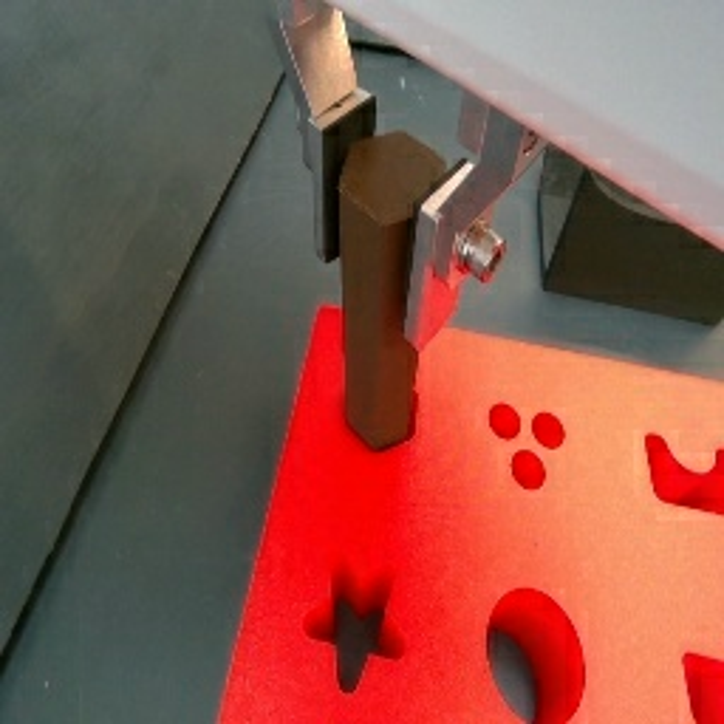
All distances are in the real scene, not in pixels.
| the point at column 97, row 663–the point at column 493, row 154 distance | 9 inches |
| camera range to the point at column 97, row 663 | 8 inches |
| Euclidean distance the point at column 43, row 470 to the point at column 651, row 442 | 12 inches |
